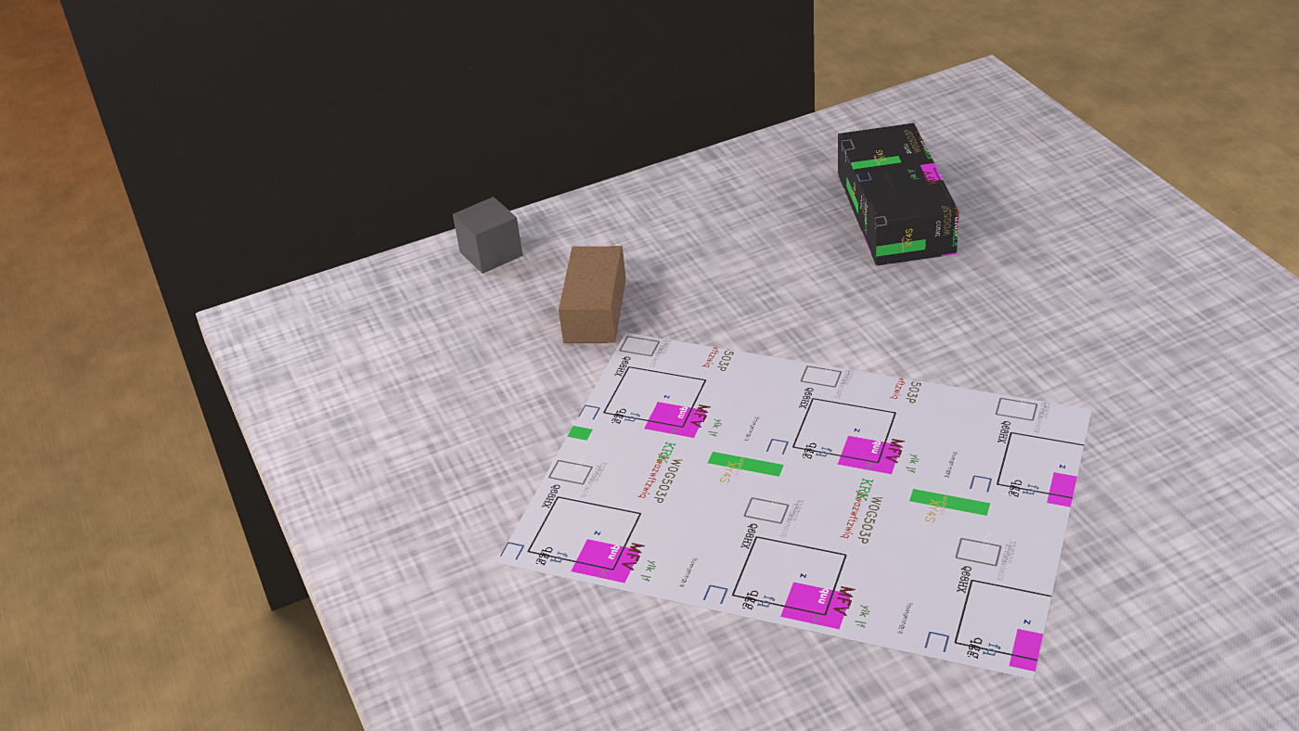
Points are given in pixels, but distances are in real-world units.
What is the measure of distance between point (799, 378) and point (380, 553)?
27.9 cm

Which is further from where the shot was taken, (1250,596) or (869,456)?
(869,456)

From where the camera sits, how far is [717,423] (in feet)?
3.180

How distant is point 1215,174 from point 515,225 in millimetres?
1402

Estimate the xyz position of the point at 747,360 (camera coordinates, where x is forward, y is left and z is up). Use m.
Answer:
(1.012, -0.062, 0.003)

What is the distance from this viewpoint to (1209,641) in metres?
0.816

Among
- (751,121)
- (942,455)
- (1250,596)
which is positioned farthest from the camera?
(751,121)

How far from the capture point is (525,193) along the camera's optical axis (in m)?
1.543

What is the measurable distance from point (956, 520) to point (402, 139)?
74.3cm

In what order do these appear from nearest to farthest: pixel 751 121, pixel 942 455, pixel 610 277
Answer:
pixel 942 455
pixel 610 277
pixel 751 121

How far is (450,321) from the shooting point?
3.500 ft

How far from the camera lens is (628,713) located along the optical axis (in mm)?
809

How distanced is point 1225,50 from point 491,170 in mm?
1412

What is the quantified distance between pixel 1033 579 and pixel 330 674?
0.967m

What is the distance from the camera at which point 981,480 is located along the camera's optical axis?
0.915 meters

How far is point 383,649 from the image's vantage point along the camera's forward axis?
2.801ft

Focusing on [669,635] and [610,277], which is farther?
[610,277]

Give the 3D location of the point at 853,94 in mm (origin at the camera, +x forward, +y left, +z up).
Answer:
(2423, -308, 411)

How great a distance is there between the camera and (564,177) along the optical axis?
5.093 feet

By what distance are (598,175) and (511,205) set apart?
0.093 meters

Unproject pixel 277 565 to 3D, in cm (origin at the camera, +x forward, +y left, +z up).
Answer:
(167.7, 38.9, -21.0)

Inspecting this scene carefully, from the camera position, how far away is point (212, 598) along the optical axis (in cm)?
173.2
